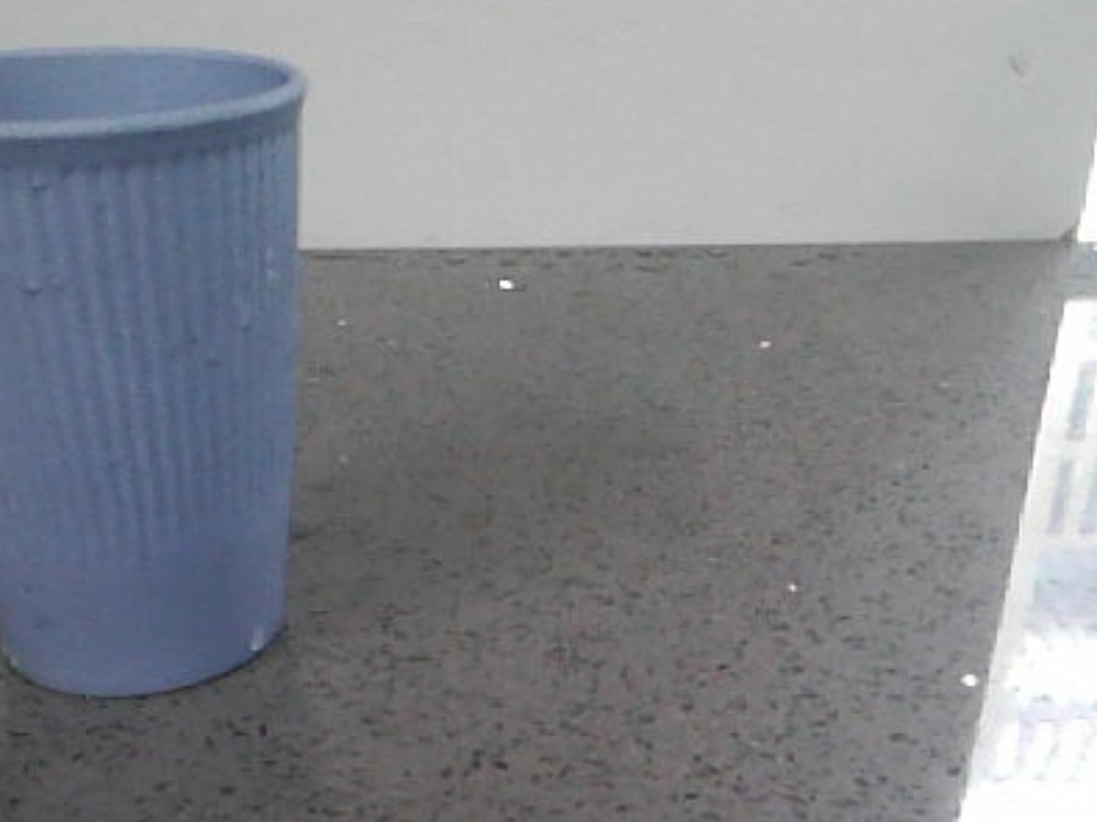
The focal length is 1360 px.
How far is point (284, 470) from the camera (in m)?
0.274
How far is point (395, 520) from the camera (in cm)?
33.0
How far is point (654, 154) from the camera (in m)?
0.524
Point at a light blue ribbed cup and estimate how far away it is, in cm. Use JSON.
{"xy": [73, 220], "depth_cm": 21.8}
